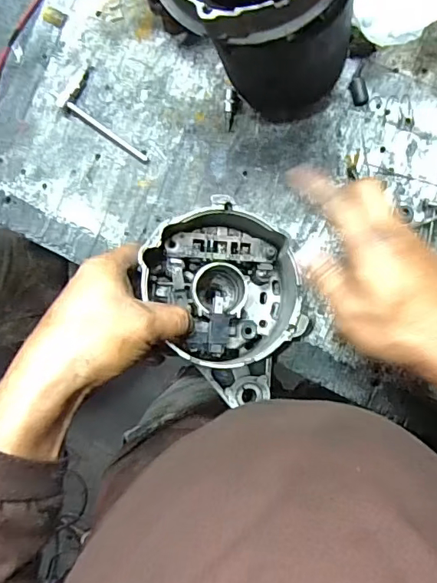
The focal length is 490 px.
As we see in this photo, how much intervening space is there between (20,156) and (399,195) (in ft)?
1.182

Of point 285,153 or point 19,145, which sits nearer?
point 285,153

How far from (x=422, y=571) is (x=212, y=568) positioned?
9.2cm

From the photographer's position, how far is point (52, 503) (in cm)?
32.0

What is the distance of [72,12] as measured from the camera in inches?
18.68

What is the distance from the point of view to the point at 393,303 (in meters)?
0.281

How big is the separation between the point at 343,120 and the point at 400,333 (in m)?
0.228

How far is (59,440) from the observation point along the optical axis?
321 mm

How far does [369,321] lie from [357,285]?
2.3 centimetres

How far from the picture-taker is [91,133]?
46.9cm

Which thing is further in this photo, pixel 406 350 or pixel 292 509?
pixel 406 350

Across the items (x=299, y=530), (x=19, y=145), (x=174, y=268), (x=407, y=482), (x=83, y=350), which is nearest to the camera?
(x=299, y=530)

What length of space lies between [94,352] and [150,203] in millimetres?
191

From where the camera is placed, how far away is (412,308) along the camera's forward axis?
0.277 metres

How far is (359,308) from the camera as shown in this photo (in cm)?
29.4

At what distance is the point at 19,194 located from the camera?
487 millimetres

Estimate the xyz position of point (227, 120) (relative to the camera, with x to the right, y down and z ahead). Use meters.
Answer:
(0.009, -0.157, 0.441)

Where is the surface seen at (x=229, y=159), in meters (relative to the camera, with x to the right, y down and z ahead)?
(0.011, -0.122, 0.444)

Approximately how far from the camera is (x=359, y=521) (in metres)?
0.228

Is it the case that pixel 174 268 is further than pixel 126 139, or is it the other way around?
pixel 126 139

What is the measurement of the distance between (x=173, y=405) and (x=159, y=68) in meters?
0.355

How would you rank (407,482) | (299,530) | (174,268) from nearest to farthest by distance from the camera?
(299,530) → (407,482) → (174,268)

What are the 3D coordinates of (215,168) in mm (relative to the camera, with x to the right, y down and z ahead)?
(-1, -114, 447)
